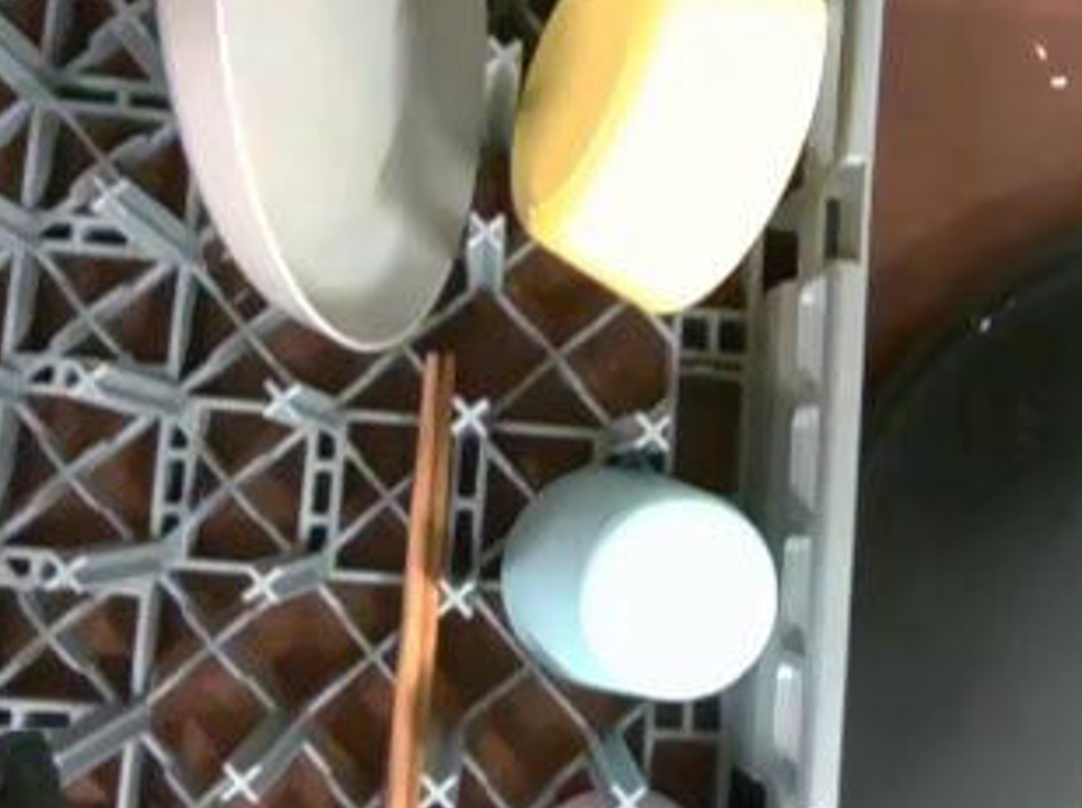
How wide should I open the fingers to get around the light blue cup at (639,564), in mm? Approximately 60mm.
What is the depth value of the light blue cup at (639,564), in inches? That's 12.3in.
